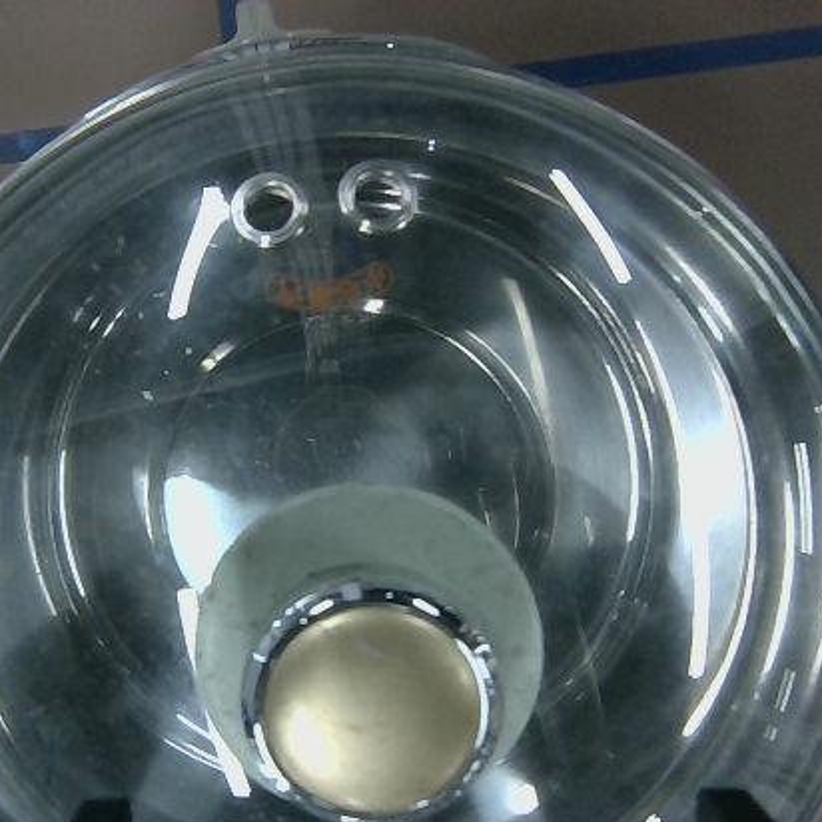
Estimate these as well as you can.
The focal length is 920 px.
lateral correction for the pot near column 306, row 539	left
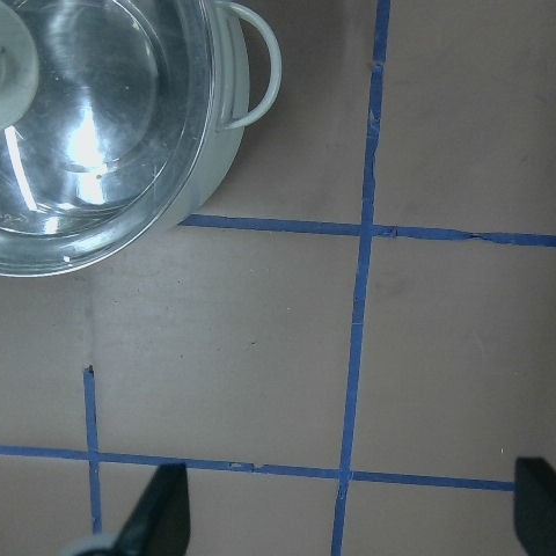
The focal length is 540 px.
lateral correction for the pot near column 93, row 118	left
